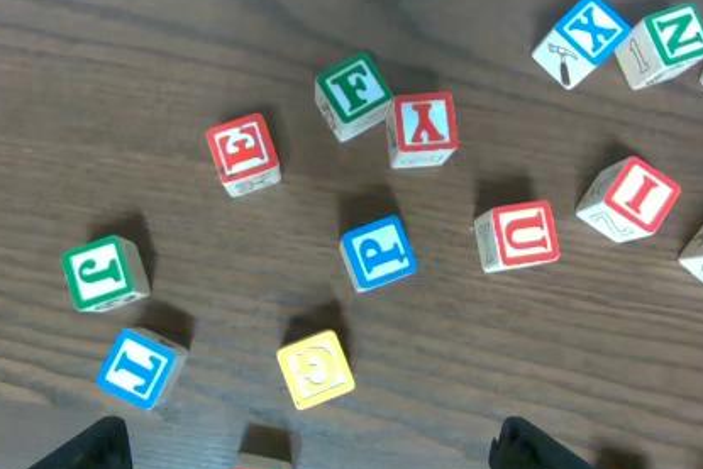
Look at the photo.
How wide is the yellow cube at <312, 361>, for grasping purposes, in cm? 2.9
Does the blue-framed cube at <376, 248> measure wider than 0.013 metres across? yes
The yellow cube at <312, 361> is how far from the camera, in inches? 10.4
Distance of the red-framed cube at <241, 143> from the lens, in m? 0.275
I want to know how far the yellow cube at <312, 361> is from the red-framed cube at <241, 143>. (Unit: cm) 11.3
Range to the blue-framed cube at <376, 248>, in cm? 26.9
